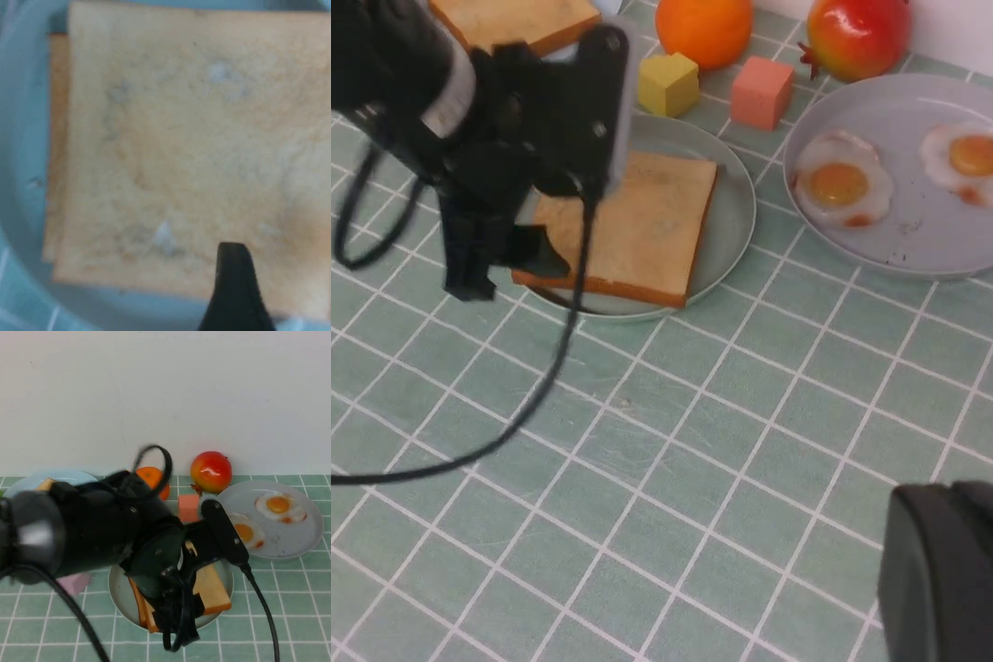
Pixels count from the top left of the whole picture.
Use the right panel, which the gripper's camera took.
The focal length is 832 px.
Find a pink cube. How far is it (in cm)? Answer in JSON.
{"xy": [762, 92], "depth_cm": 62.2}
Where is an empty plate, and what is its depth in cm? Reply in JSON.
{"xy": [732, 221], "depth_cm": 59.4}
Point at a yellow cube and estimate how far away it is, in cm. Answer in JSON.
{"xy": [668, 83], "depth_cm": 62.8}
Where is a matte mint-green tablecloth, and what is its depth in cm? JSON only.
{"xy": [741, 460], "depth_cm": 50.3}
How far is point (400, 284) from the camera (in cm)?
59.7
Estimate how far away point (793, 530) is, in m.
0.477
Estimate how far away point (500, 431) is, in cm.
52.7
